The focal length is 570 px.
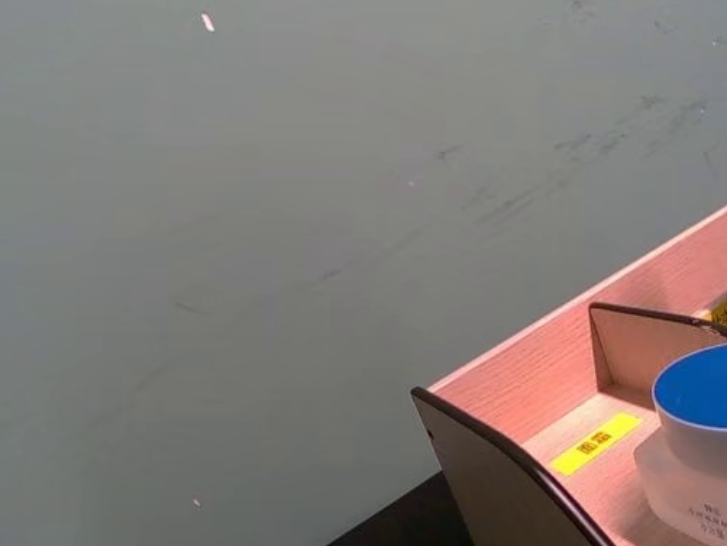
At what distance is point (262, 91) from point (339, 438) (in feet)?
0.838

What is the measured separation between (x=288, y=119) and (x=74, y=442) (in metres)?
0.255

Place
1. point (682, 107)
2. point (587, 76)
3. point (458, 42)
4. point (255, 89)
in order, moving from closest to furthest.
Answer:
point (255, 89) → point (458, 42) → point (587, 76) → point (682, 107)

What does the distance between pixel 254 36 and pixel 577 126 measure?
0.250 meters

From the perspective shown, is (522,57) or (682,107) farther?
(682,107)

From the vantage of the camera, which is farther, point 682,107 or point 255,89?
point 682,107

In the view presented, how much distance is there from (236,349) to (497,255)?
0.681ft

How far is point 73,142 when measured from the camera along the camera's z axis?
0.331m

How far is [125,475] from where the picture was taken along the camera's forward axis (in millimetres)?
389

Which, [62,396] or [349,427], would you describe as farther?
[349,427]

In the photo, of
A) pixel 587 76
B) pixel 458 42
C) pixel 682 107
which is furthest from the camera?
pixel 682 107

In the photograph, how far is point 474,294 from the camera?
443 mm

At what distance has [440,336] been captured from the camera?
442mm

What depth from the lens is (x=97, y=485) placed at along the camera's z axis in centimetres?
38.5

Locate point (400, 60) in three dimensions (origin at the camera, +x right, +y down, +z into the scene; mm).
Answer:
(25, -143, 381)

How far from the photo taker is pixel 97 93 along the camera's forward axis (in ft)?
1.078

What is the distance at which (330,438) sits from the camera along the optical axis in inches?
16.99

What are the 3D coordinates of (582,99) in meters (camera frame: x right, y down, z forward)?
(0.167, -0.132, 0.433)

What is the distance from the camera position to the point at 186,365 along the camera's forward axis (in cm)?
38.5

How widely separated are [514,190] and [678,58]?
175 millimetres

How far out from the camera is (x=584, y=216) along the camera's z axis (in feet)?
1.506

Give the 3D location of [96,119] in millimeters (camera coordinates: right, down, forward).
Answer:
(-157, -90, 332)

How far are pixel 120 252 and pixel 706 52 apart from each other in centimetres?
47.1
